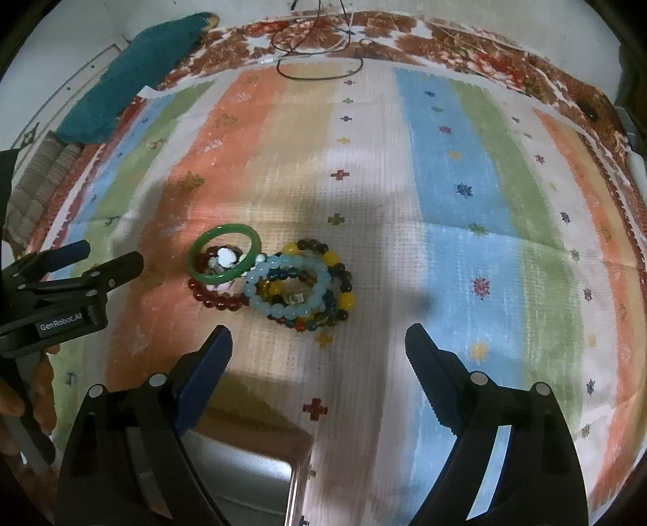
The striped cloth near (445, 162) has a depth from the camera of 25.7 centimeters.
The striped cloth near (445, 162) and point (363, 474) sit about 33.1 centimeters from each other.
The camera sees point (135, 230) at a depth of 25.2 centimeters.
Point (252, 393) sits 17.9 centimeters from the camera.
The depth of point (286, 424) is 16.8 centimeters.
Along the optical axis, point (385, 111) is offset behind point (363, 474) by 16.2 centimeters.
